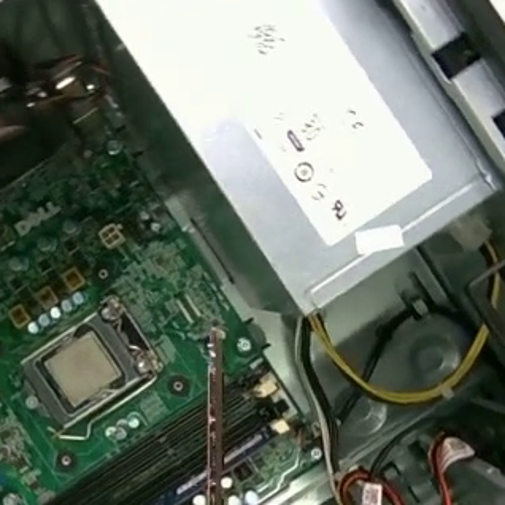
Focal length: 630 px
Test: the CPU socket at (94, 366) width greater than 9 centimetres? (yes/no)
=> No
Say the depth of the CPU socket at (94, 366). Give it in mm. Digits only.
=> 345
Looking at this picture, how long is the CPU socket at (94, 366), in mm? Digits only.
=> 66
